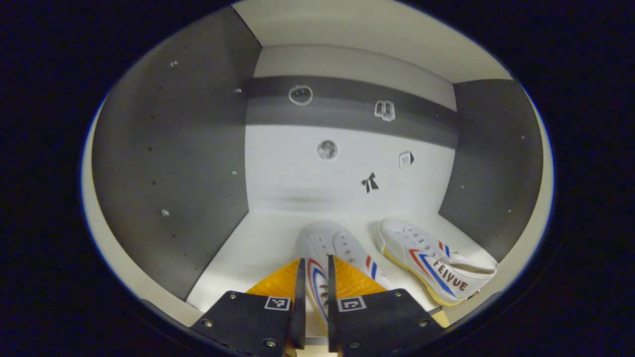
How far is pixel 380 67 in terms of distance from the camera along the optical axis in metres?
0.216

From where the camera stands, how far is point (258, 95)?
0.233 m

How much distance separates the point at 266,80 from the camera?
0.726 feet

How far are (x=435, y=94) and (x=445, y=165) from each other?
0.199 meters

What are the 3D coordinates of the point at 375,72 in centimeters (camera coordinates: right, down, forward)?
(11.2, -23.5, 22.1)

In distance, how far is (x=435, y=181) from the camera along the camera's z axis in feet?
1.042

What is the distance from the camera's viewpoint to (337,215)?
0.331 m

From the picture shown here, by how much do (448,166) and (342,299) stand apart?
421mm

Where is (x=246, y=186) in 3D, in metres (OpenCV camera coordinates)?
(-0.141, 0.014, 0.296)

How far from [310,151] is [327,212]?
14.9cm

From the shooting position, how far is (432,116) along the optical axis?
0.835 ft

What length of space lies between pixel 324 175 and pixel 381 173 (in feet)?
0.384

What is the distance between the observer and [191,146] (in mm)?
124

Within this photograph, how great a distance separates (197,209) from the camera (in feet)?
0.467

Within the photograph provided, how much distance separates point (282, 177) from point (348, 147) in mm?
140

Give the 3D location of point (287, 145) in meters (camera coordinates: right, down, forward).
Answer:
(-0.053, -0.072, 0.274)

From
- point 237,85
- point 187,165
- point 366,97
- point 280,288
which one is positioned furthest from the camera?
point 366,97

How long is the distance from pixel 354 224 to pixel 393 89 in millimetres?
319

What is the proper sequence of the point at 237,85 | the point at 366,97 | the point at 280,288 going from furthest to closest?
the point at 366,97, the point at 237,85, the point at 280,288

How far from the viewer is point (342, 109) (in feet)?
0.828

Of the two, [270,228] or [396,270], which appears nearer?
[396,270]

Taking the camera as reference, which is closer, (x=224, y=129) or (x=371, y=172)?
(x=224, y=129)
